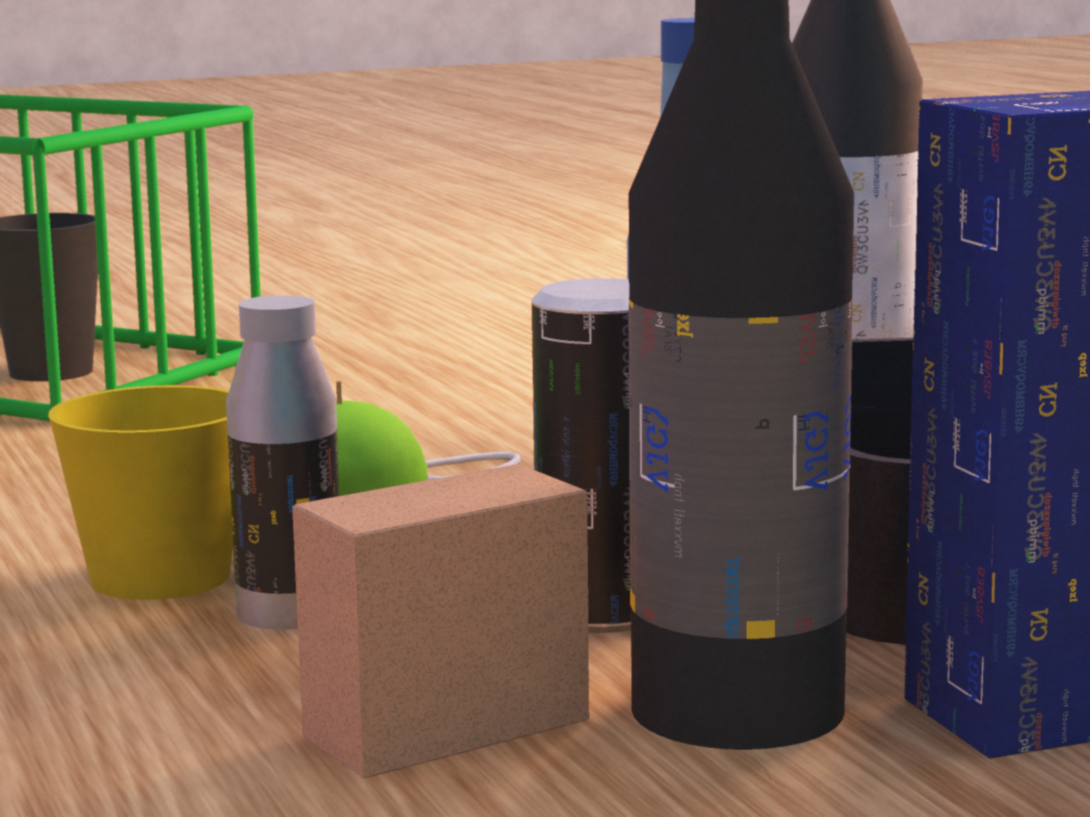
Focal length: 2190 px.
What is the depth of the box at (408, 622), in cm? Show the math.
Actual span ~ 10.0 cm
Edge pixels: (298, 627), (588, 614)
Span in the image = sqrt((588 - 298)**2 + (627 - 614)**2) = 290 px
Distance from the camera = focal length * actual span / span in the image = 2190 * 10.0 / 290 = 75.5 cm
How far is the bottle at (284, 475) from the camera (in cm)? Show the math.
Actual span ~ 13.2 cm
Edge pixels: (275, 296), (292, 628)
Span in the image = sqrt((292 - 275)**2 + (628 - 296)**2) = 332 px
Distance from the camera = focal length * actual span / span in the image = 2190 * 13.2 / 332 = 87.1 cm
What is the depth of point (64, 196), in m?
2.101
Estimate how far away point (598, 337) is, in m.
0.830
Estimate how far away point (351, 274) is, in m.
1.659
